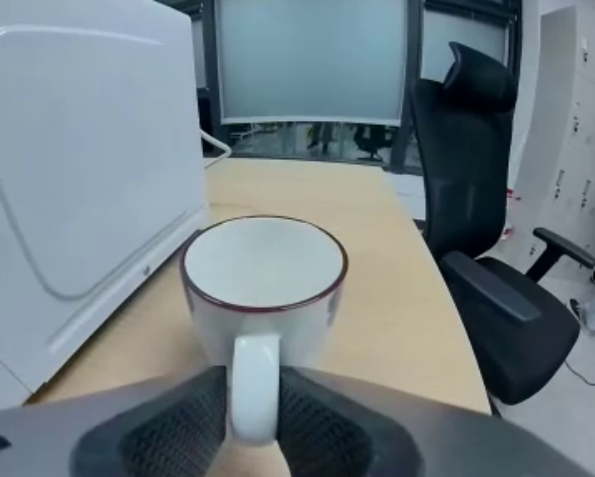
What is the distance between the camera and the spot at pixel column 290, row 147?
2.45 m
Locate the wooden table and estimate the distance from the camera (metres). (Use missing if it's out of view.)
column 384, row 308, 0.24 m
